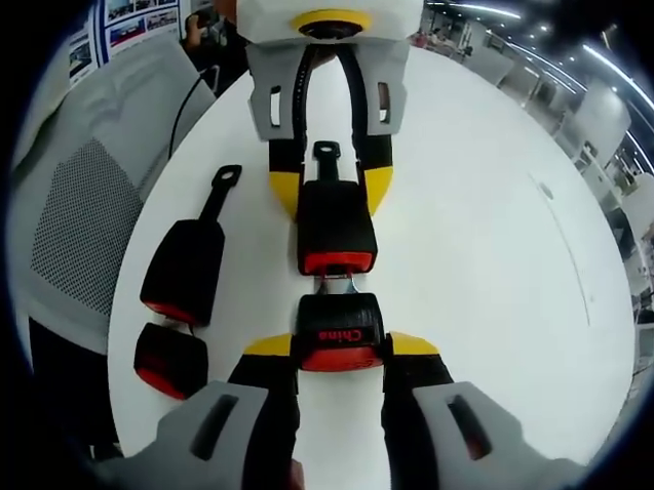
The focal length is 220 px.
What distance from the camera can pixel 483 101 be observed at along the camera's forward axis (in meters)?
0.355

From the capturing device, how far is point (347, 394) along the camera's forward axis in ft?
0.366

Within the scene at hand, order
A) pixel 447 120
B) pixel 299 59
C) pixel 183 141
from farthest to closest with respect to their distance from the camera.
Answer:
pixel 447 120 → pixel 183 141 → pixel 299 59

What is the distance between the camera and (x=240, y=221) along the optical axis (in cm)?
17.2

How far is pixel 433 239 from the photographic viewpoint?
176 mm

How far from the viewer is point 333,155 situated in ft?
0.639

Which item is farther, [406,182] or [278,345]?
[406,182]

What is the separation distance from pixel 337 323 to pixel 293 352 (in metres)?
0.032

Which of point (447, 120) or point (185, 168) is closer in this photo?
point (185, 168)

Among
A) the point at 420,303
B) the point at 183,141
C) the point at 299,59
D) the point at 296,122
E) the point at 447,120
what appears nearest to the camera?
the point at 299,59

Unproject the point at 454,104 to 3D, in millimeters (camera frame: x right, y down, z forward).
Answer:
(259, -291, 319)

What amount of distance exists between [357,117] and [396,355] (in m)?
0.128

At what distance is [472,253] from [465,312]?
0.060 m

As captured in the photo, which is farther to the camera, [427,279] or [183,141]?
[183,141]

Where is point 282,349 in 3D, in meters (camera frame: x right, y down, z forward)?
(-0.020, 0.047, 0.088)

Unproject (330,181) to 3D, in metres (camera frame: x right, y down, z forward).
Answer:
(0.002, -0.047, 0.159)

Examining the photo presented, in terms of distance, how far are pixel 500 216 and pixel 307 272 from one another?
0.743 feet

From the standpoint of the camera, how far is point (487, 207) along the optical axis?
0.197 meters

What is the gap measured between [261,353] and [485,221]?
23.7 cm

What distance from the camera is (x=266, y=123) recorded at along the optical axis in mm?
110

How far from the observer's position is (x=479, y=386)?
4.26 inches

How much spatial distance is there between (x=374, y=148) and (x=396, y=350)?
0.114m

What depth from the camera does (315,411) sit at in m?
0.104
